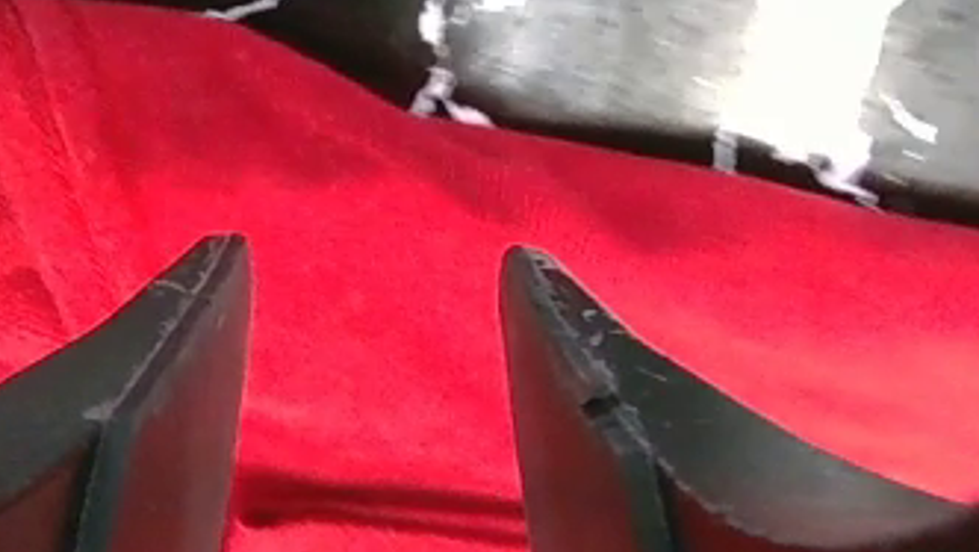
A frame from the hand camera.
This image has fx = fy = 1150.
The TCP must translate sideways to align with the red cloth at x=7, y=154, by 1.9 inches left.
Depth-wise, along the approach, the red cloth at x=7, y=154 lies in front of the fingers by 0.5 inches.
